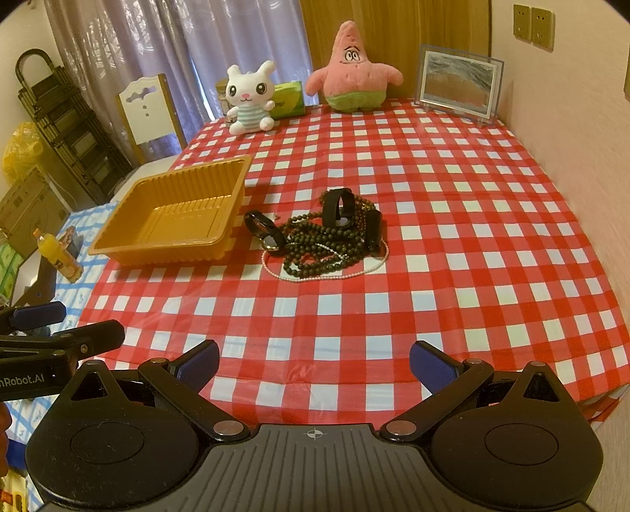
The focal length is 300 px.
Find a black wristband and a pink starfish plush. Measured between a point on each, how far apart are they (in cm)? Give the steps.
Black wristband: pixel (331, 212), depth ~ 38.3 cm
Pink starfish plush: pixel (353, 82), depth ~ 58.3 cm
Gap in the image plane ~ 37.3 cm
Depth gap = 58.3 - 38.3 = 20.0 cm
Total distance = sqrt(gap in the image plane**2 + depth gap**2) = sqrt(37.3**2 + 20.0**2) = 42.3 cm
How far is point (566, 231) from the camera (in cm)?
33.8
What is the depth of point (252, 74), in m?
0.582
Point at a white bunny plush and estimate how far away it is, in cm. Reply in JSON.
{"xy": [250, 91], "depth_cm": 58.9}
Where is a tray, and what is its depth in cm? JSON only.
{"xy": [176, 216], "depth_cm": 50.4}
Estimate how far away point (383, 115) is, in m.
0.643
